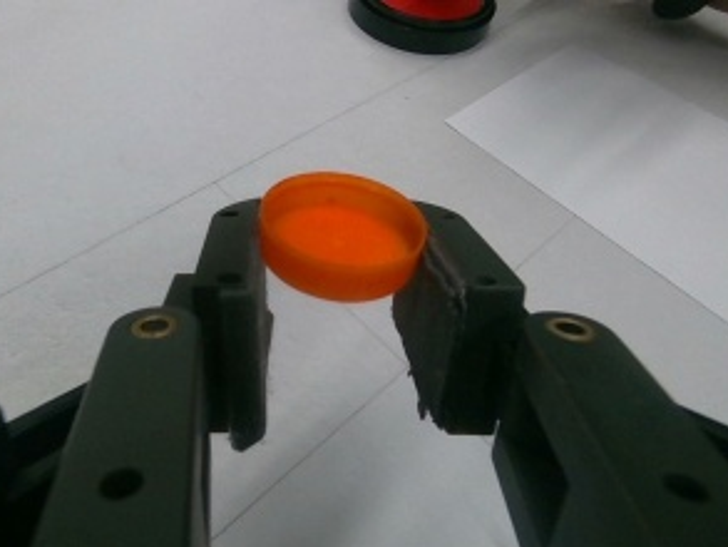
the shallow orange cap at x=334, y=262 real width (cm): 3.0
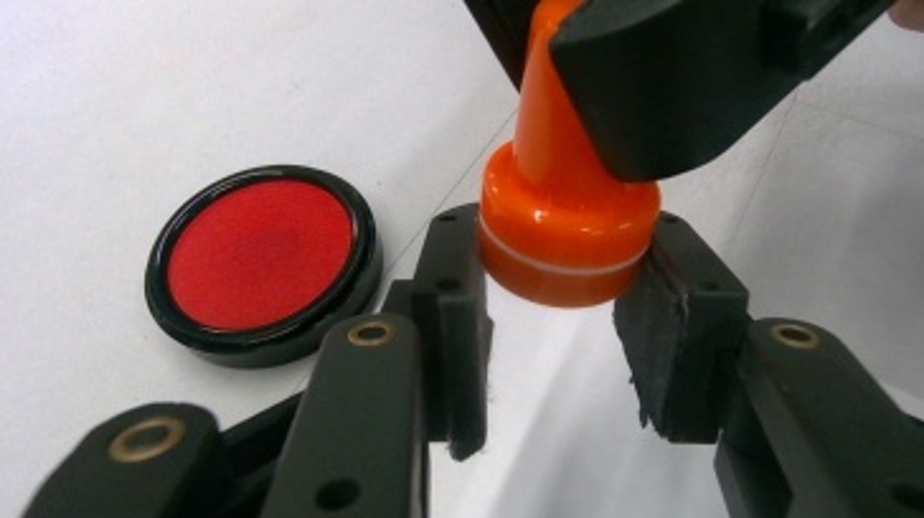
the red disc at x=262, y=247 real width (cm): 5.4
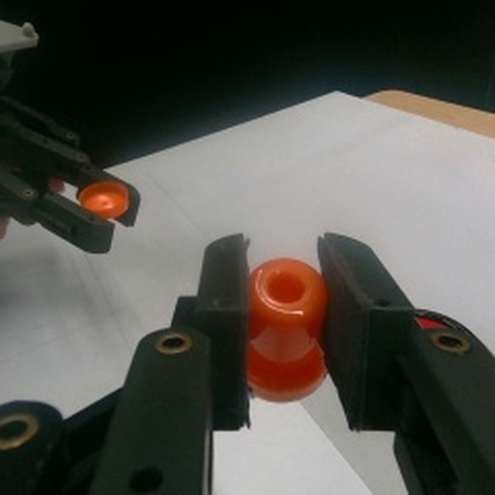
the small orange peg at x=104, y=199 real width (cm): 2.6
